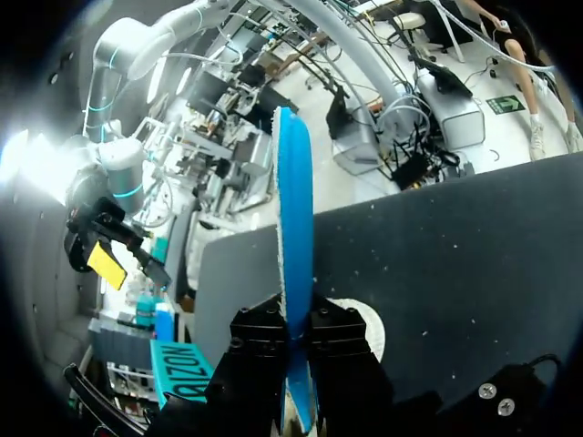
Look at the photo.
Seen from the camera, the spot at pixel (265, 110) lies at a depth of 169.2 cm.
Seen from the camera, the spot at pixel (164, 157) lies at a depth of 133.7 cm.
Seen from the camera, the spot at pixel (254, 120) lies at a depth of 178.7 cm.
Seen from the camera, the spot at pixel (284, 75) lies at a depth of 317.3 cm.
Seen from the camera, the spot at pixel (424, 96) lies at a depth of 62.2 cm.
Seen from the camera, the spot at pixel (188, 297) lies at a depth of 108.6 cm.
